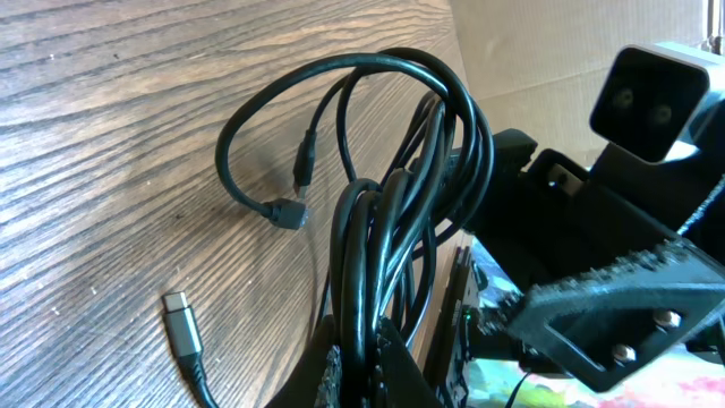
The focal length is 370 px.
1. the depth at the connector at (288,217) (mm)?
217 mm
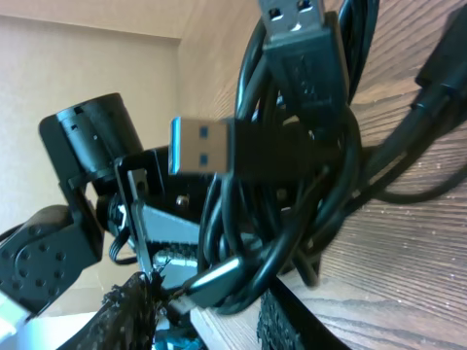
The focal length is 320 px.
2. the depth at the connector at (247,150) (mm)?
82 mm
